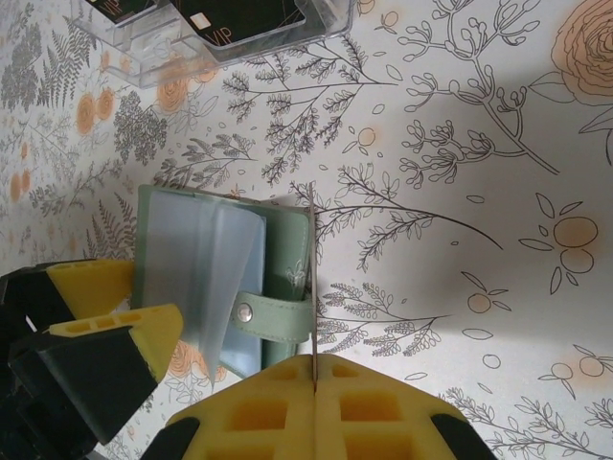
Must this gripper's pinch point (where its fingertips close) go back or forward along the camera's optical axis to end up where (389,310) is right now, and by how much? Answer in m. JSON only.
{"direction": "forward", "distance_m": 0.078}

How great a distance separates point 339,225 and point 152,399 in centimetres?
21.7

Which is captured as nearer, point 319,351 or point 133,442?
point 319,351

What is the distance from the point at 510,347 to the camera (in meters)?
0.142

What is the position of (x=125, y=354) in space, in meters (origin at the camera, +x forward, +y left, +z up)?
(0.178, 0.088, -0.060)

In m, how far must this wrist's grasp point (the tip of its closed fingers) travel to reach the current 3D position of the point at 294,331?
0.101

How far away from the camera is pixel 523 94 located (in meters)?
0.140

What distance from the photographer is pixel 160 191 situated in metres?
0.271

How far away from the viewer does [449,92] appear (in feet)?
0.512

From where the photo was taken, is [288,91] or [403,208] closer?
[403,208]

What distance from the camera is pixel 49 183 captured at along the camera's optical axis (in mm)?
418

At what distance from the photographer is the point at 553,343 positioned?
0.134 metres

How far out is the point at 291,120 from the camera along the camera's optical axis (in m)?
0.207

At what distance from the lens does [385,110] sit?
0.570ft

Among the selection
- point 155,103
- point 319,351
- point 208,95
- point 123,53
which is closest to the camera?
point 319,351

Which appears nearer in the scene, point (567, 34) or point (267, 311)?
point (567, 34)

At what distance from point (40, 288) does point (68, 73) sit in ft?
0.838

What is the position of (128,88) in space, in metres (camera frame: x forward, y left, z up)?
(0.315, 0.154, 0.120)

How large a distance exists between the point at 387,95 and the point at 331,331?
0.118 meters

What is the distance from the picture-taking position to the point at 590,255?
0.418 feet

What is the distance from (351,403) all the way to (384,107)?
0.139 m

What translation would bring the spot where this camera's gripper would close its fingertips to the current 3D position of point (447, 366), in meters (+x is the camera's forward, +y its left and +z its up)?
(0.062, -0.057, -0.022)

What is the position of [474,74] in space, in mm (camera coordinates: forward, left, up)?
(150, -67, 63)

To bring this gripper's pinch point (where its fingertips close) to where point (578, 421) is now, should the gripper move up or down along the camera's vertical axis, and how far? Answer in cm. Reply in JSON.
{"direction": "down", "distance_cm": 3.1}

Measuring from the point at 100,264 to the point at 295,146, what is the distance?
0.180 metres

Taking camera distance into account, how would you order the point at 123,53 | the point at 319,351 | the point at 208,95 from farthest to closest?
the point at 123,53 → the point at 208,95 → the point at 319,351

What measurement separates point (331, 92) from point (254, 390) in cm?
15.8
